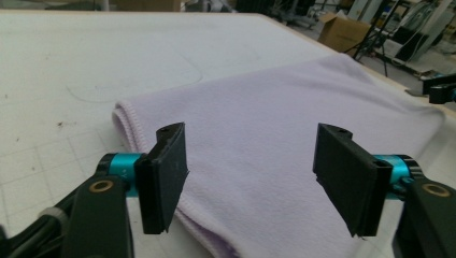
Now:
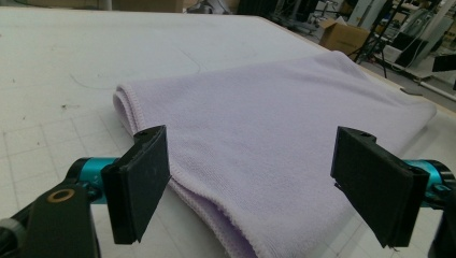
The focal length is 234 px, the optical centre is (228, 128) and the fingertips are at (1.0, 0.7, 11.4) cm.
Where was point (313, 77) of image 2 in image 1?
[319, 83]
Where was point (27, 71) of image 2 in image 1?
[20, 84]
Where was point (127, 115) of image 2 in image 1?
[127, 136]
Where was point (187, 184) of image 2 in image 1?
[193, 215]
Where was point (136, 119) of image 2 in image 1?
[136, 140]
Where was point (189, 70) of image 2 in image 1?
[191, 78]
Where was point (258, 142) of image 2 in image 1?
[265, 158]
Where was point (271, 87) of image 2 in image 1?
[276, 95]
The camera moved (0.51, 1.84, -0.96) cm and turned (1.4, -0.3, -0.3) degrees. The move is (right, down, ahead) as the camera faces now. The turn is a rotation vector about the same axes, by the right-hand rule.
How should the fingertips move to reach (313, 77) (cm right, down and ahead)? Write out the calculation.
Match in image 1: (319, 83)
Lens distortion: small
Corrected for the turn = (319, 83) rotated by (-1.4, 0.3, 0.3) degrees = (320, 89)
Disparity in y = 89 - 77 = 12 px
Pixels from centre = 89 - 128 = -39 px
Depth = (focal length * move down - pixels from centre * move ahead) / disparity = (234 * 1.84 - (-39) * (-0.96)) / 12 = (430.56 - 37.44) / 12 = 393.12 / 12 = 32.8 cm
Right of the camera = (x - centre x) * depth / focal length = (313 - 228) * 32.8 / 234 = 11.9 cm
Down from the camera = (y - centre y) * depth / focal length = (77 - 128) * 32.8 / 234 = -7.1 cm
Offset = (right, down, depth) - fingertips = (11.9, -7.1, 32.8) - (1.0, 0.7, 11.4) = (10.9, -7.8, 21.4) cm
If I closed now, would that point be between the fingertips? no
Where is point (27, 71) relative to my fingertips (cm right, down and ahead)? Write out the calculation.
Match in image 1: (20, 84)
Lens distortion: small
Corrected for the turn = (20, 84) rotated by (-1.4, 0.3, 0.3) degrees = (23, 89)
Disparity in y = 89 - 71 = 18 px
Pixels from centre = 89 - 128 = -39 px
Depth = (focal length * move down - pixels from centre * move ahead) / disparity = (234 * 1.84 - (-39) * (-0.96)) / 18 = (430.56 - 37.44) / 18 = 393.12 / 18 = 21.8 cm
Right of the camera ~ -18.9 cm
Down from the camera ~ -5.4 cm
Offset = (right, down, depth) - fingertips = (-18.9, -5.4, 21.8) - (1.0, 0.7, 11.4) = (-19.9, -6.1, 10.4) cm
If I closed now, would that point be between the fingertips? no
